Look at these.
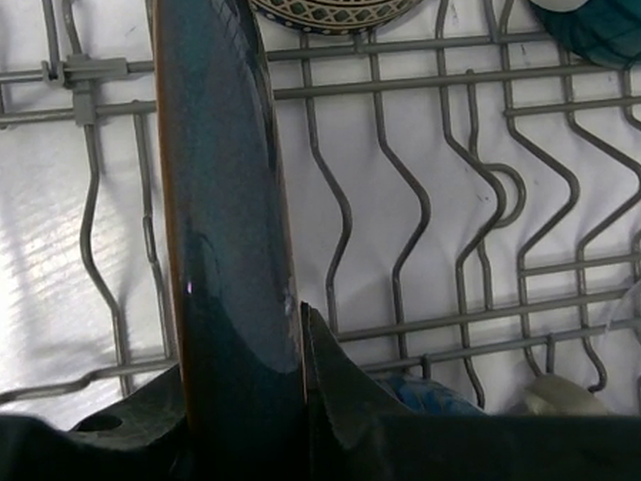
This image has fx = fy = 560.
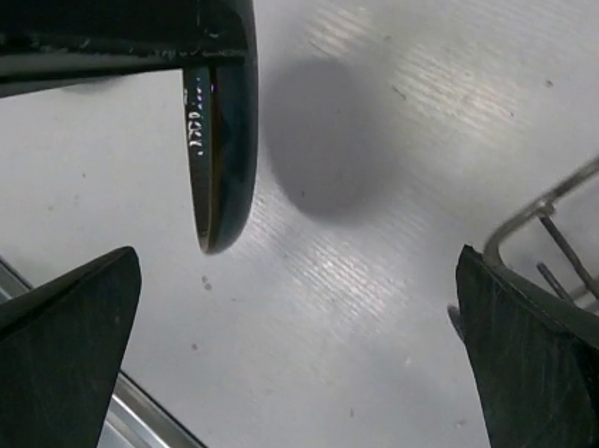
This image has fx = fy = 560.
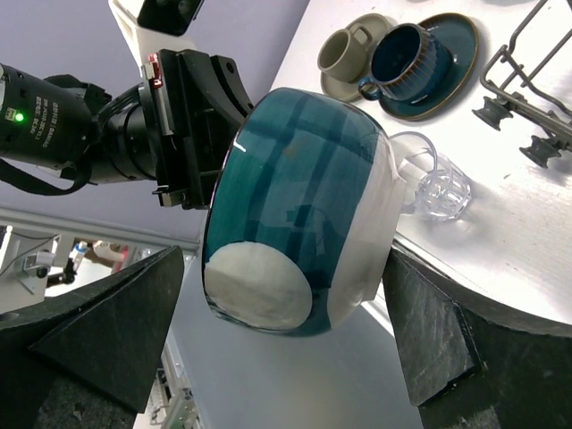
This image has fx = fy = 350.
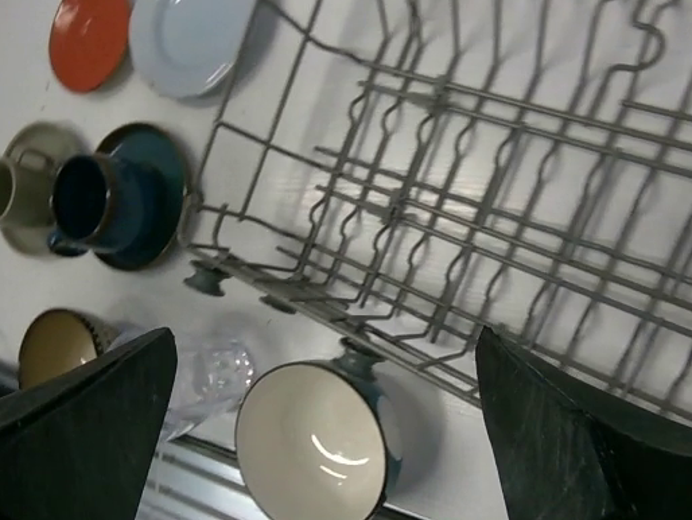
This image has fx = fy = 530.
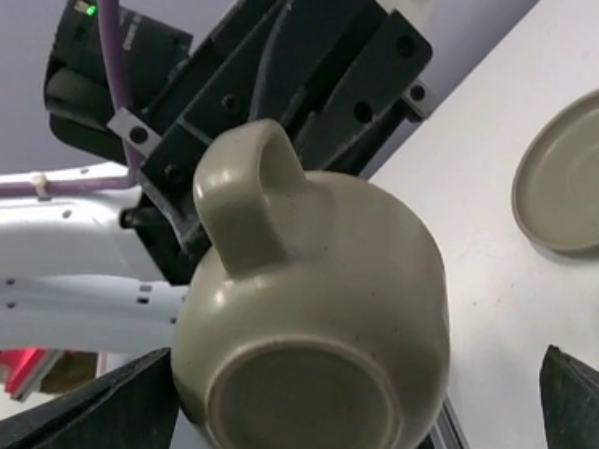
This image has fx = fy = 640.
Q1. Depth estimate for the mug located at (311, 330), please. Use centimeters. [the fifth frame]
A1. 11.8 cm

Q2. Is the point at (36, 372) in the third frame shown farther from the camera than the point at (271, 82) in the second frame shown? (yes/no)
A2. no

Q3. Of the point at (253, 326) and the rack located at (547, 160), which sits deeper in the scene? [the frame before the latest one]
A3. the point at (253, 326)

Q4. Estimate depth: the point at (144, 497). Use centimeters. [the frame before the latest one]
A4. 47.6 cm

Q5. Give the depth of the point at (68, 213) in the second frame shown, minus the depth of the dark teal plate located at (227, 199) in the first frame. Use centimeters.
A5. 30.4 cm

